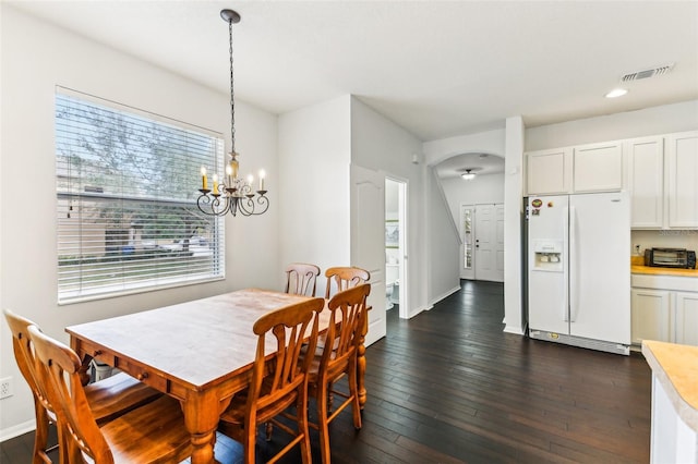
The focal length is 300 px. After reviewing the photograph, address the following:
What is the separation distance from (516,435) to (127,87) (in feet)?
12.7

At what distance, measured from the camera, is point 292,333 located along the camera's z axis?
144 centimetres

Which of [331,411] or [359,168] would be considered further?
[359,168]

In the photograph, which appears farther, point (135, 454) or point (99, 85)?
point (99, 85)

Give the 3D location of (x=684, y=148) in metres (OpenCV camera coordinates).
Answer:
(3.57, -0.89, 3.24)

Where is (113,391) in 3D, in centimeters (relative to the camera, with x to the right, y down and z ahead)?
(-125, 85, 161)

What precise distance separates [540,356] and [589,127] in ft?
9.83

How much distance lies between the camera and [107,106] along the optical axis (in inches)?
93.2

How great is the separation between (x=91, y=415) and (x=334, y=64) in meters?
2.74

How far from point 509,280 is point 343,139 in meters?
2.78

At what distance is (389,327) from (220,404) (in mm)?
3116

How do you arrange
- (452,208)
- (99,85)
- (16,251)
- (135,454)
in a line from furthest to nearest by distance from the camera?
(452,208) → (99,85) → (16,251) → (135,454)

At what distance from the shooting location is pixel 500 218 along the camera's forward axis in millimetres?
7570

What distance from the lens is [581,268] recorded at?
11.1ft

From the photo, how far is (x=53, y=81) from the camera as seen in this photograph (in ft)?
6.97

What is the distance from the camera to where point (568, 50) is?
7.97 ft

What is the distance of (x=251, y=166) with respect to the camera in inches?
137

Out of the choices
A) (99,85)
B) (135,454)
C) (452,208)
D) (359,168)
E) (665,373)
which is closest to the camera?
(665,373)

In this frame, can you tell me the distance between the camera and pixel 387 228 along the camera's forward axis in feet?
18.3

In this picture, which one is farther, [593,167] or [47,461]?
[593,167]

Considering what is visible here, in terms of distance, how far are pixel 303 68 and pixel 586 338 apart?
4.10 metres

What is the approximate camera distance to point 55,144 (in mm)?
2123

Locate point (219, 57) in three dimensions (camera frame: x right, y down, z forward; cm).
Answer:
(-107, -145, 253)
